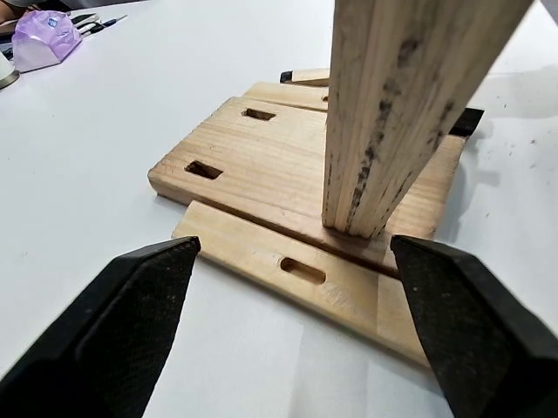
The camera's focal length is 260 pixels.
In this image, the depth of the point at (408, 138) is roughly 8.4 centimetres.
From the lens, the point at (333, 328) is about 14.8 centimetres away.
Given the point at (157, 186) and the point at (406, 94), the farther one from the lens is the point at (157, 186).
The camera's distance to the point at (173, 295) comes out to 8.0 centimetres.
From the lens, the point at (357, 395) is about 13.2 centimetres away.
